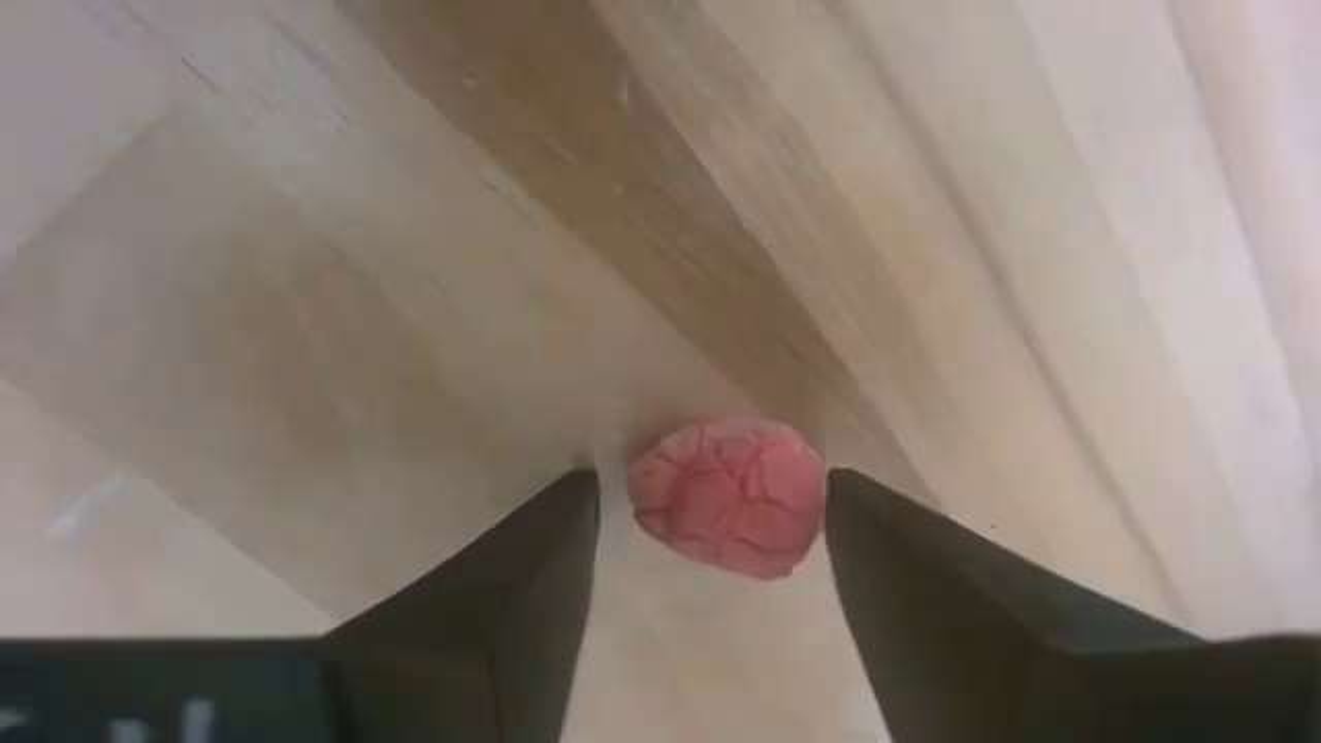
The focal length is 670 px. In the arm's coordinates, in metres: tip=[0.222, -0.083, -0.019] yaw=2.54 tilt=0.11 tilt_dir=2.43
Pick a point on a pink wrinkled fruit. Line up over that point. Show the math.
Pink wrinkled fruit: pixel (727, 496)
Spot straight below the gripper: (720, 490)
Gap right in the picture ≈ -0.002 m
Gap up in the picture ≈ 0.006 m
Picture right, in the arm's axes = (cos(yaw), sin(yaw)) = (cos(2.54), sin(2.54)) = (-0.824, 0.566)
Picture up, in the arm's axes = (-sin(yaw), cos(yaw)) = (-0.566, -0.824)
Move = gap right · picture right + gap up · picture up = -0.002 · (-0.824, 0.566) + 0.006 · (-0.566, -0.824) = (-0.002, -0.006) m
New position = tip + move = (0.222, -0.083) + (-0.002, -0.006) = (0.220, -0.089) m
Length of the move = √((-0.002)² + (-0.006)²) = 0.006 m
Lined up before the move (within 0.02 m)? 0.006 < 0.02, so yes
